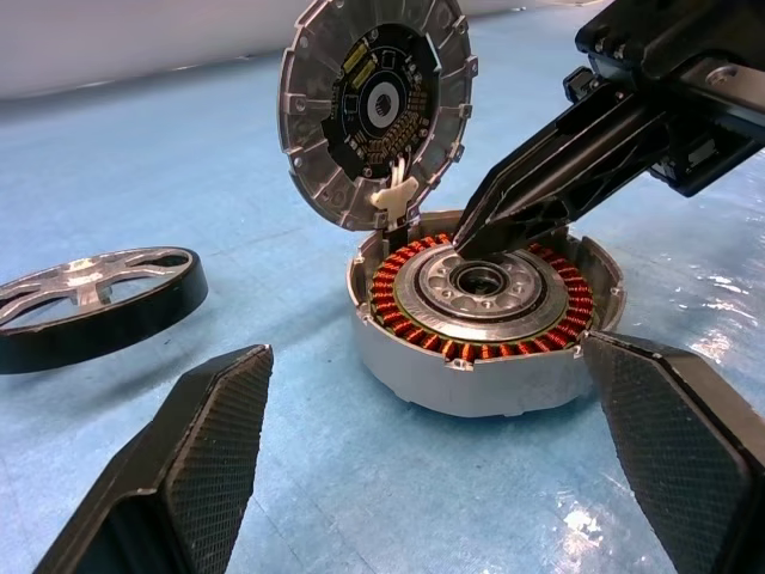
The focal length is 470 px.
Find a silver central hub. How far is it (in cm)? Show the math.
Position in the image: (508, 298)
Endpoints: (394, 288), (566, 302)
Size in the image = √((566 − 394)² + (302 − 288)²) = 173 px
Real size ≈ 5.3 cm
Distance = focal length × real size / size in the image = 470 × 5.3 / 173 = 14.4 cm
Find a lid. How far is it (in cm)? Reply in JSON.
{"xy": [378, 72], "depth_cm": 14.7}
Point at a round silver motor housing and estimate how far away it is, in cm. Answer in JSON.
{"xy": [508, 385], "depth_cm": 12.7}
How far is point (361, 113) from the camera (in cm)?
15.0
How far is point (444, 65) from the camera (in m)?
0.16
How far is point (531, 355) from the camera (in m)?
0.12
